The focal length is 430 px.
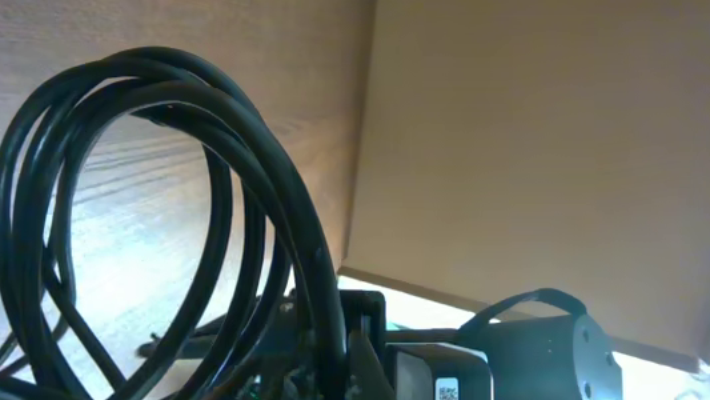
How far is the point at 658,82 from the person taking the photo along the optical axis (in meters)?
0.790

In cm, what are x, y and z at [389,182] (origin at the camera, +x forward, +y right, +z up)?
(99.0, 7.8, 4.1)

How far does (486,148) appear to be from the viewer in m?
0.907

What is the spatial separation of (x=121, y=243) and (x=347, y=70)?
552 millimetres

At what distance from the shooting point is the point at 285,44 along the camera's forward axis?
53.8 centimetres

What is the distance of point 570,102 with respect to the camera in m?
0.840

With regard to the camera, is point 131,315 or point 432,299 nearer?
point 131,315

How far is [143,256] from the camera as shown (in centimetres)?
35.5

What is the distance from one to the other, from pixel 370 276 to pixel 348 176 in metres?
0.278

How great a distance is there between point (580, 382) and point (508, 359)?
34 mm

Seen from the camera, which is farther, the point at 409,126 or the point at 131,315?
the point at 409,126

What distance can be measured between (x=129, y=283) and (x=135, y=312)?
1.20 inches

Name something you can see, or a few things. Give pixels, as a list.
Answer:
- cables [155,74]

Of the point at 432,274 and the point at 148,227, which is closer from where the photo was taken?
the point at 148,227

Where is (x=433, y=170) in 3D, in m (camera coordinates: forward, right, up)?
(0.952, 0.171, 0.065)

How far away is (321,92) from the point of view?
684 mm

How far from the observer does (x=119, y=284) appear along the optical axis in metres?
0.334

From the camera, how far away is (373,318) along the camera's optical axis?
202mm
